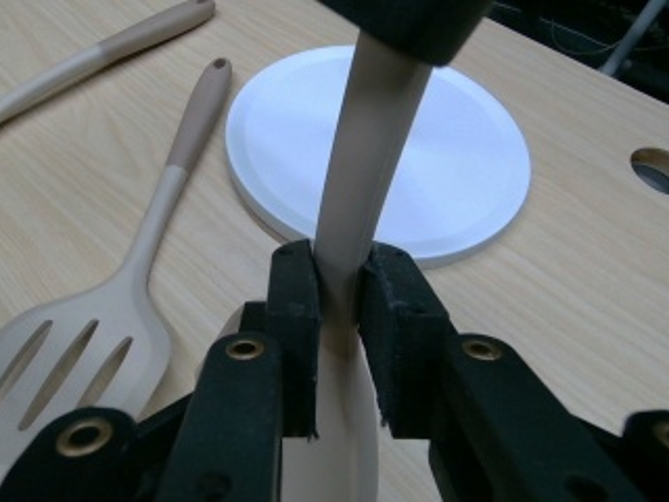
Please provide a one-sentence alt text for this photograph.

A black gripper holds a beige utensil above a wooden-looking table with other utensils and a round white disc.

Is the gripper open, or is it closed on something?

Closed on a utensil

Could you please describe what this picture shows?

The picture shows a dark two-fingered gripper grasping a pale utensil, with a slotted turner, part of another utensil and a round white object lying on a light wood-grain surface.

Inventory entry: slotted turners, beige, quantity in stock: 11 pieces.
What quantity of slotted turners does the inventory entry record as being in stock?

The inventory entry records 11 pieces in stock.

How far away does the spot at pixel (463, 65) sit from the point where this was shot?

39.9 centimeters.

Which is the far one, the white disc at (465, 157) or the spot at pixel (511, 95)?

The spot at pixel (511, 95).

